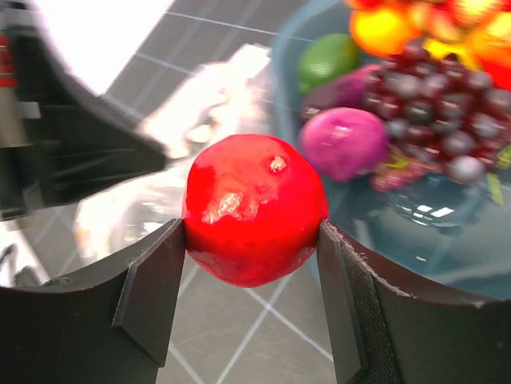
Please check if the red tomato at x=254, y=206's width goes beyond 30 millimeters. Return a boolean.
True

Which is nearer to us in this shot, the orange fruit at x=382, y=30 or the red tomato at x=254, y=206?
the red tomato

How far does the red tomato at x=254, y=206 sit from the orange fruit at x=382, y=30?
Around 279 millimeters.

